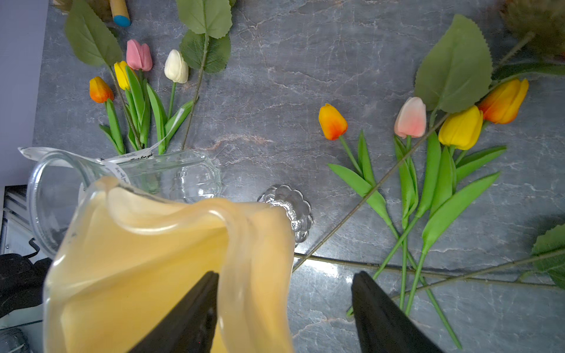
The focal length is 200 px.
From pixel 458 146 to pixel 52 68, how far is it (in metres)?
0.78

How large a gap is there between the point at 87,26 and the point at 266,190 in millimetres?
381

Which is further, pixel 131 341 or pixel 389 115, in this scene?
pixel 389 115

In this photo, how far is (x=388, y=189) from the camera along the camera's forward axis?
0.27 meters

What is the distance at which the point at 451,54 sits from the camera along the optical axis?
0.22 metres

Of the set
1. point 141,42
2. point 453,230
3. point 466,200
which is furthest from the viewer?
point 141,42

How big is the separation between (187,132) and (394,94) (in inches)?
12.87

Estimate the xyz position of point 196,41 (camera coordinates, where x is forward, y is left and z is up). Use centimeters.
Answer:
(31.0, 13.8, 19.0)

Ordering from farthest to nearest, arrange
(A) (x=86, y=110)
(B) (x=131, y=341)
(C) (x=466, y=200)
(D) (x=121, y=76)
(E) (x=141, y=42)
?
(A) (x=86, y=110), (E) (x=141, y=42), (D) (x=121, y=76), (C) (x=466, y=200), (B) (x=131, y=341)

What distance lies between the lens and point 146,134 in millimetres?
365

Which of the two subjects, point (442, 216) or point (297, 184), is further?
point (297, 184)

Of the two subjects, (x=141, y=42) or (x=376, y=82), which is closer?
(x=376, y=82)

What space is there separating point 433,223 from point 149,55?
19.93 inches

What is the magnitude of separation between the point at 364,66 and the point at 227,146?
0.23 m

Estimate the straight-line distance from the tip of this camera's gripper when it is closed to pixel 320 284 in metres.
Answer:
0.23

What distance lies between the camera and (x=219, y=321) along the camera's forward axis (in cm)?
7.6

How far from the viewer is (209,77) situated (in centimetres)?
33.6

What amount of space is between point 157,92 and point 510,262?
571 millimetres

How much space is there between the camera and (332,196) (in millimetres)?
286

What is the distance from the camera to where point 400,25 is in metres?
0.26

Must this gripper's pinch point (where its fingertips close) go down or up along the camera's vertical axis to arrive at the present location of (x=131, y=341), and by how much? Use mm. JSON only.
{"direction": "down", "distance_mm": 45}

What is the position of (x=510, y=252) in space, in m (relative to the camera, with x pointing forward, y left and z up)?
(0.233, -0.267, -0.090)

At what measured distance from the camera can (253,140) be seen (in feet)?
1.04

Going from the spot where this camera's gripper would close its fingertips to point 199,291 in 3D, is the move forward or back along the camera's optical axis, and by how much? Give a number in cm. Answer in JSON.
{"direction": "back", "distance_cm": 1.7}

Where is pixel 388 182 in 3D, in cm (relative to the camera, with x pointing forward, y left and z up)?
(26.6, -14.1, -1.4)

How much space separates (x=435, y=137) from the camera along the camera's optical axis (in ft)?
0.79

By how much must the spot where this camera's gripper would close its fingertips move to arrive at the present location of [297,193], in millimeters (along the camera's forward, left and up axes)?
(203, -20, 20)
